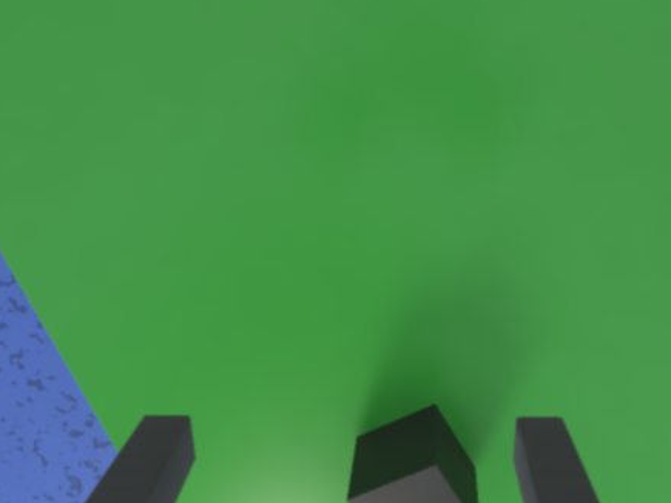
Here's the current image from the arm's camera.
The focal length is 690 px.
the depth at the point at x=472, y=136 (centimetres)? 22.4 centimetres
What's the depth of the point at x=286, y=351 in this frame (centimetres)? 26.5 centimetres
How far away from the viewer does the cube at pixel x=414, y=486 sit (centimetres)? 23.9 centimetres
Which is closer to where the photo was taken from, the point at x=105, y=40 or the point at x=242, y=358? the point at x=105, y=40
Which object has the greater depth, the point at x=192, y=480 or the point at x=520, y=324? the point at x=192, y=480
